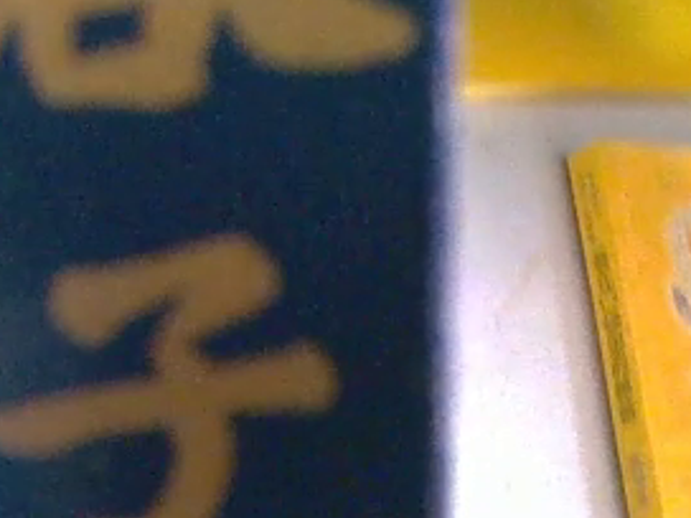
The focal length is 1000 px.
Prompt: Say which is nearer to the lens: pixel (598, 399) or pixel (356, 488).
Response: pixel (356, 488)

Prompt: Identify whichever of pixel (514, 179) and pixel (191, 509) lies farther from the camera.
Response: pixel (514, 179)

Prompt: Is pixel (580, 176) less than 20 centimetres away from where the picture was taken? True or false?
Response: false

